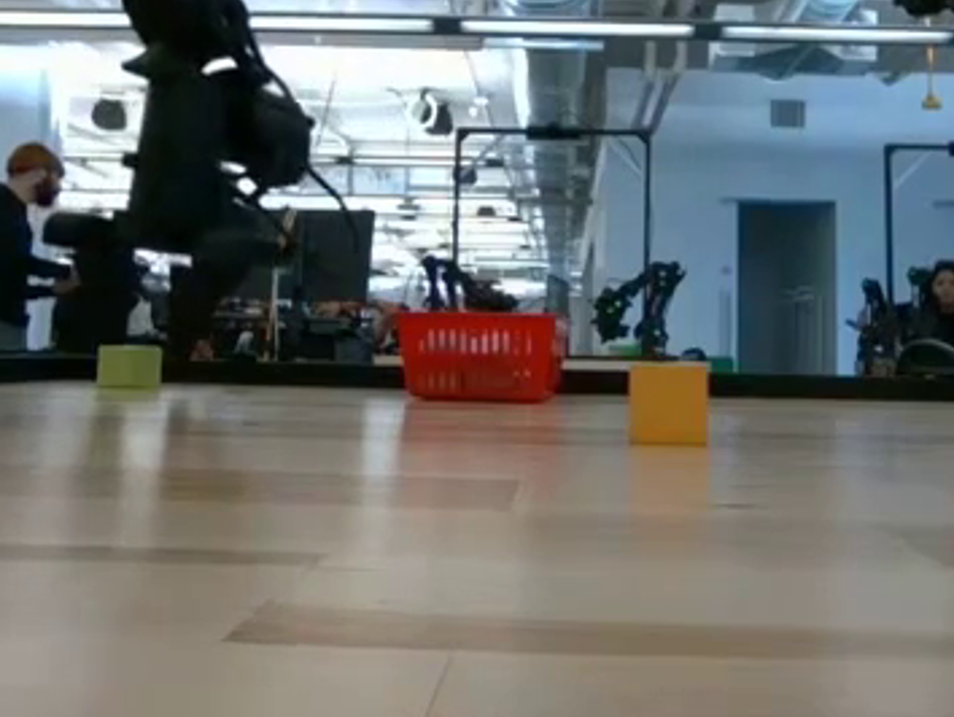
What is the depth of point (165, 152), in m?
0.63
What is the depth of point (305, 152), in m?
0.73
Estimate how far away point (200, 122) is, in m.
0.64
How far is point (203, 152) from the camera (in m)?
0.65
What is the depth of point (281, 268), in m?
0.64
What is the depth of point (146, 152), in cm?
63.5
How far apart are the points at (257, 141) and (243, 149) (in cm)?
1.4
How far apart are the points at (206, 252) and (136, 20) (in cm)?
19.2
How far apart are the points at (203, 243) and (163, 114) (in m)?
0.11
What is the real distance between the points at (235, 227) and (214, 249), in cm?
2.0
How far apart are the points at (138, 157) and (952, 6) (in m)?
0.54
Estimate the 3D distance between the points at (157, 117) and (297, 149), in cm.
11.8
